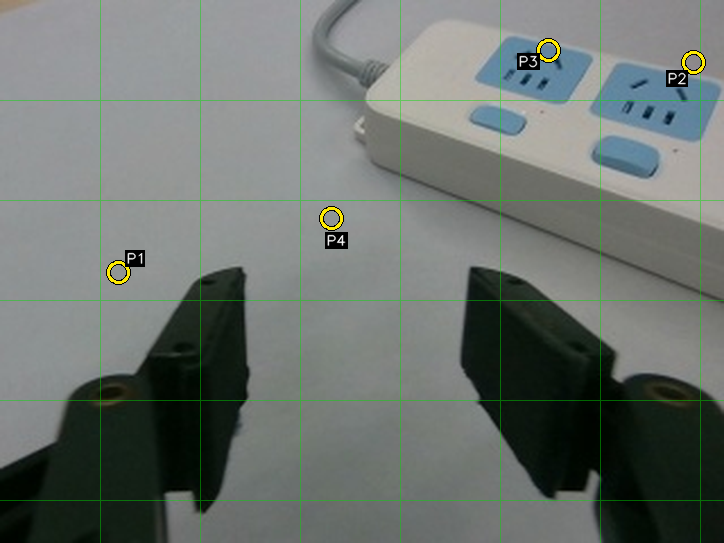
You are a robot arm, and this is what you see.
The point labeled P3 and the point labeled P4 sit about 11 cm from each other.
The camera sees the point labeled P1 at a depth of 18 cm.
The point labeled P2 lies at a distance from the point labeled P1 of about 27 cm.
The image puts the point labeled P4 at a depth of 19 cm.
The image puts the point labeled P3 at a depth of 20 cm.
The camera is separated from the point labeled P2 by 24 cm.
